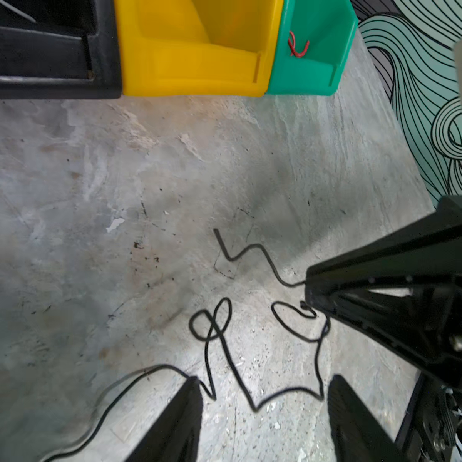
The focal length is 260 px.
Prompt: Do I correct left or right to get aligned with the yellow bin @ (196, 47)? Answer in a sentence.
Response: Horizontally, the yellow bin @ (196, 47) is offset from the gripper to the left.

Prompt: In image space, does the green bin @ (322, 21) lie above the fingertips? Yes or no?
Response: Yes.

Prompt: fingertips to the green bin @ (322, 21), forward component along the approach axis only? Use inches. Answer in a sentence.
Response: Along where the gripper points, the separation between its tips and the green bin @ (322, 21) is 11.1 in.

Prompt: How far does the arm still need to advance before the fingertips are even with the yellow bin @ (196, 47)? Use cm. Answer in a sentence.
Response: The axial distance from the jaws to the yellow bin @ (196, 47) is 13.9 cm.

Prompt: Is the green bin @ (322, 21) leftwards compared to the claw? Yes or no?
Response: No.

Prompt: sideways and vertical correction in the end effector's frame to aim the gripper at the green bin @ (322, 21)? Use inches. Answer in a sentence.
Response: The alignment correction needed for the green bin @ (322, 21) in the tool frame is 2.6 in to the right and 6.2 in up.

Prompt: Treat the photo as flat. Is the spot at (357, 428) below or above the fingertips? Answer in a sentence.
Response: In the photo, the spot at (357, 428) is below the fingertips.

